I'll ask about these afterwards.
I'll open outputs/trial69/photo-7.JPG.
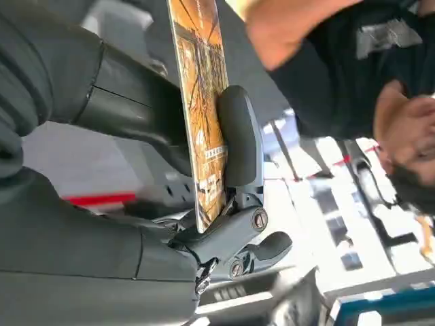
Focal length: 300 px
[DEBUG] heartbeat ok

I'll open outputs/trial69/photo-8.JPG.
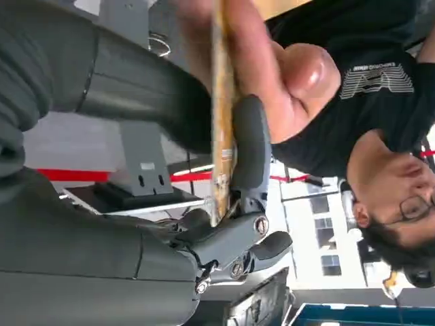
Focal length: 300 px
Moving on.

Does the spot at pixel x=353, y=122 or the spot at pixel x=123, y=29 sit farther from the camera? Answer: The spot at pixel x=123, y=29
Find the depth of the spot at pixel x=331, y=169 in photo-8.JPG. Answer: 738 mm
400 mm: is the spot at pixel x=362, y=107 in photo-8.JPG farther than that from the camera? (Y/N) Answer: Y
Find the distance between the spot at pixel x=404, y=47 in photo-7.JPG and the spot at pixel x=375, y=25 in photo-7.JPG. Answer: 94 mm
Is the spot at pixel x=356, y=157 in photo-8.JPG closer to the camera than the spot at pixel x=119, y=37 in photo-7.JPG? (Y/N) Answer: Y
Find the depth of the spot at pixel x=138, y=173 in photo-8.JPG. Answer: 1187 mm
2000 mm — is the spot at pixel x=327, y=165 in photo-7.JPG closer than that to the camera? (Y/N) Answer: N
